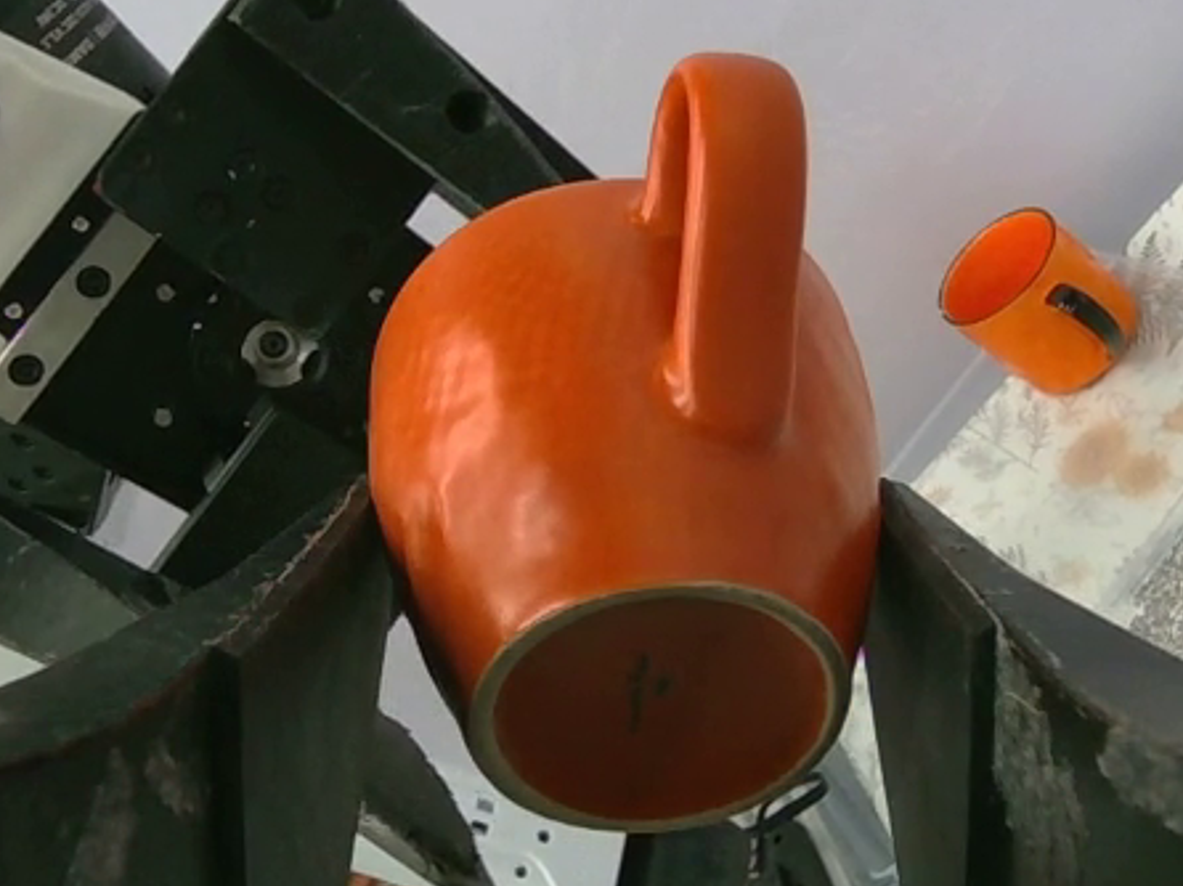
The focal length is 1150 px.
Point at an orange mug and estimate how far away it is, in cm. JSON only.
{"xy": [624, 433], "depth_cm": 11.1}
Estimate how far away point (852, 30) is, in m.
0.734
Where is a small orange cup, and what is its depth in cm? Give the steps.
Pixel: (1038, 303)
Edge pixels: (969, 241), (1110, 370)
Size in the image = √((1110 - 969)² + (370 - 241)²) = 191 px
Actual size ≈ 11.7 cm
Depth = focal length · actual size / size in the image = 1150 · 11.7 / 191 = 70.4 cm
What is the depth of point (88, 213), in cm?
21.5
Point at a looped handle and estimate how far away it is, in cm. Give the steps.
Pixel: (725, 171)
Edge pixels: (705, 428), (733, 58)
Size in the image = √((733 - 705)² + (428 - 58)²) = 371 px
Actual size ≈ 3.7 cm
Depth = focal length · actual size / size in the image = 1150 · 3.7 / 371 = 11.5 cm
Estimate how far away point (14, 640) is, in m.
0.195
